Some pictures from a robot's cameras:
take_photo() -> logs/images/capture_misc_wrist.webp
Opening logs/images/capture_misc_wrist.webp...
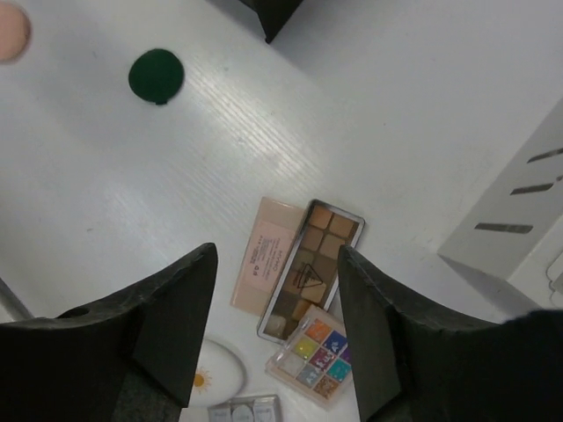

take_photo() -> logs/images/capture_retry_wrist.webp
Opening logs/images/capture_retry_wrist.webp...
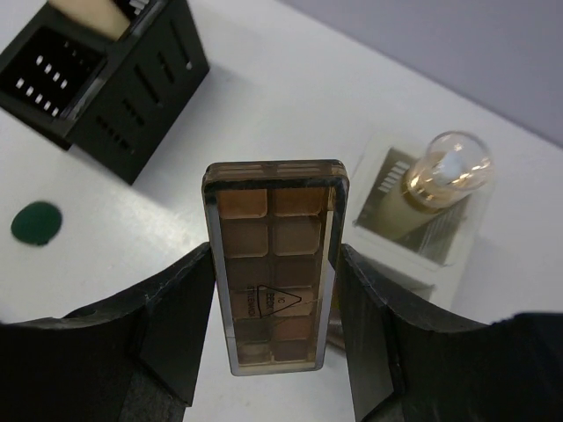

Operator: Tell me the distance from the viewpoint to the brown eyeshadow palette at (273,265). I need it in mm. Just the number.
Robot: 143
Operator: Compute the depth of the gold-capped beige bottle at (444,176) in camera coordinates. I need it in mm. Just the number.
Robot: 225
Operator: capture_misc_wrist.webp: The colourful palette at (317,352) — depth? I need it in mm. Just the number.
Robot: 295
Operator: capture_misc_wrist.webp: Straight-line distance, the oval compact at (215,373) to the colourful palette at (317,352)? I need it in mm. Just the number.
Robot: 92
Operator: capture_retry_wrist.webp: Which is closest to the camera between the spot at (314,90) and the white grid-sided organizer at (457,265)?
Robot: white grid-sided organizer at (457,265)
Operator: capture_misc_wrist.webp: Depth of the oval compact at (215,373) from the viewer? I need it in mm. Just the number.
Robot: 304
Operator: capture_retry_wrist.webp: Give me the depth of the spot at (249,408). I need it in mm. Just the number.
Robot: 349
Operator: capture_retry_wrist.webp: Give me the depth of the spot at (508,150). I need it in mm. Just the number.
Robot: 425
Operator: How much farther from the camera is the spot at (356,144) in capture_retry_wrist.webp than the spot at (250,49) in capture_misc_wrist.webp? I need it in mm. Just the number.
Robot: 104
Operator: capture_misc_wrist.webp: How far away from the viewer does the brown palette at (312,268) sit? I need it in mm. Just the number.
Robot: 298
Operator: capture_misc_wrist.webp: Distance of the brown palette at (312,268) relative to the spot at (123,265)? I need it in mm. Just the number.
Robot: 189
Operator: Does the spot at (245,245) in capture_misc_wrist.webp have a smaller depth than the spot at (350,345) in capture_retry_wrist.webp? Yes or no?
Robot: No.
